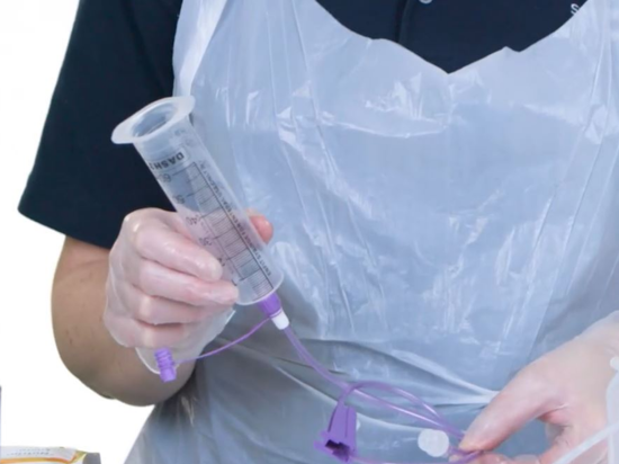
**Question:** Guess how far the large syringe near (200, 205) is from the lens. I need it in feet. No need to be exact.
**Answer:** 4 ft.

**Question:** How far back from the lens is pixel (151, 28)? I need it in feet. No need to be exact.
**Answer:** 5 ft.

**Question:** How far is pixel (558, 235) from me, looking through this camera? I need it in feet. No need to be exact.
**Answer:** 4 ft.

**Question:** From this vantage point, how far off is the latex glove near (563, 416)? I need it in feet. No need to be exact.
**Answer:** 4 ft.

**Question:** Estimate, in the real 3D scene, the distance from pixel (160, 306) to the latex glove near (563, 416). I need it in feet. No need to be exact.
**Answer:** 1 ft.

